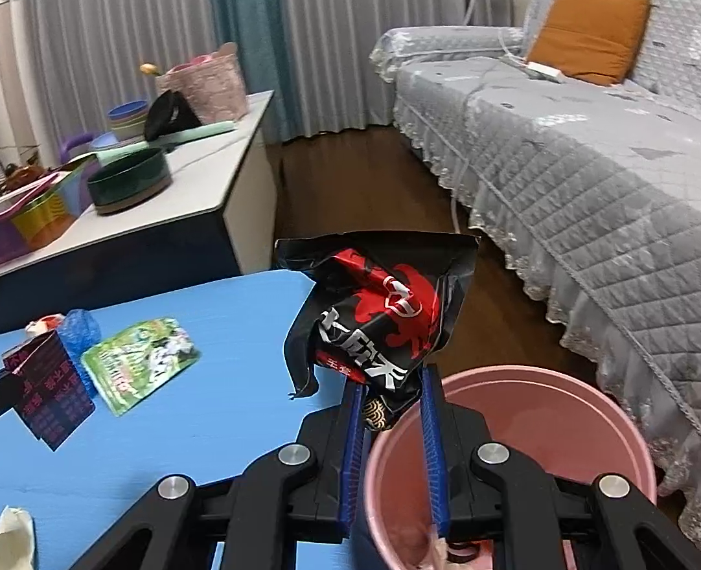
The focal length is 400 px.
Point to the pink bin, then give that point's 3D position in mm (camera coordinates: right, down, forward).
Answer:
[606, 415], at (238, 125, 305)

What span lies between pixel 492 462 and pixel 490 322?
796 millimetres

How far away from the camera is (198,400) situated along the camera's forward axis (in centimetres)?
35.0

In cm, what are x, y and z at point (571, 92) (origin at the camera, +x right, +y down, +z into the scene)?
(56.0, -50.5, 82.6)

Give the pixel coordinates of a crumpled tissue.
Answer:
(13, 545)

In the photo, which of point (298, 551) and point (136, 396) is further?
point (136, 396)

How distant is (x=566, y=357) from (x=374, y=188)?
3.293ft

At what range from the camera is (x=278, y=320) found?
0.429 meters

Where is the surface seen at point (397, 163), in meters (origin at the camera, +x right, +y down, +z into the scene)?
(0.198, -0.528, 1.668)

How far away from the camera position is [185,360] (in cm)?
39.0

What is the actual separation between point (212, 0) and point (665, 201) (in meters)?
2.240

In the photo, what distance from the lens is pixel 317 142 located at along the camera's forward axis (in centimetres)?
213.9

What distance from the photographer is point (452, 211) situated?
123.6 centimetres

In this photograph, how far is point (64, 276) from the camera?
0.474 m

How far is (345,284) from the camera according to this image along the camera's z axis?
0.405 ft

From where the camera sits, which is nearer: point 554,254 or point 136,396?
point 136,396

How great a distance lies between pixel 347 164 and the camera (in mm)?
1750

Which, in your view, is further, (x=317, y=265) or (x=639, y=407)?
(x=639, y=407)

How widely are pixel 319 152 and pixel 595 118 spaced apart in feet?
5.100
